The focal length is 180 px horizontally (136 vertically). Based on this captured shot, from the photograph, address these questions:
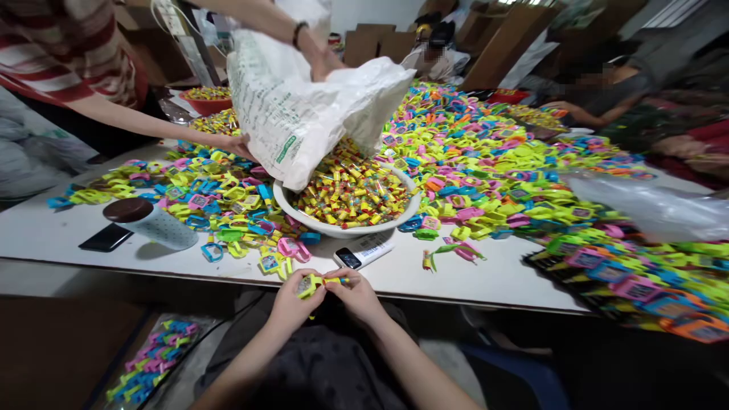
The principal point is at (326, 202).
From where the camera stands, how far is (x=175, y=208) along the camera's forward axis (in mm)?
490

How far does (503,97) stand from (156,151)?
2.475 meters

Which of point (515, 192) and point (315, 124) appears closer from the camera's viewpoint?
point (315, 124)

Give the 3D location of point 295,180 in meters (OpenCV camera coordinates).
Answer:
(-0.065, -0.062, 0.377)

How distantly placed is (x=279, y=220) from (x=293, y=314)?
0.281 metres

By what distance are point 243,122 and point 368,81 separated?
0.270 meters

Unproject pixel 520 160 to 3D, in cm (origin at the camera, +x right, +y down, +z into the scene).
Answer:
(71.8, -20.5, 65.2)

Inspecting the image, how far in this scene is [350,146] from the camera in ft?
1.477

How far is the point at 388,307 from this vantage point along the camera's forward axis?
0.408 meters

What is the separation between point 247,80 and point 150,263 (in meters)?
0.544

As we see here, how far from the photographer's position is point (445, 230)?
0.497m

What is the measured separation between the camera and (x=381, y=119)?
400 mm

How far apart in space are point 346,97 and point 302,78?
15.4 centimetres

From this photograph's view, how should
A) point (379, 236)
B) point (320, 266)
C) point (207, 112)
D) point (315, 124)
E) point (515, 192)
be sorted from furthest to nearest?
point (207, 112), point (515, 192), point (379, 236), point (320, 266), point (315, 124)

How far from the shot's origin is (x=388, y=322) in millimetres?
263

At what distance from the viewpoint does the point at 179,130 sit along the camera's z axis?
42.8 cm

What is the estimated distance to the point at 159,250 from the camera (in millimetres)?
423

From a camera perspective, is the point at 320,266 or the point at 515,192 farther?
the point at 515,192

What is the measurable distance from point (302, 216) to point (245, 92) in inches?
12.53

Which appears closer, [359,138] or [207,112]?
[359,138]

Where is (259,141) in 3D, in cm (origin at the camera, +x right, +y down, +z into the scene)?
(-13.9, -17.1, 37.3)

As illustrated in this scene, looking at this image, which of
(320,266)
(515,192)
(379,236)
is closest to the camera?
(320,266)

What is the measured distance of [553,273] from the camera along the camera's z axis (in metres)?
0.421
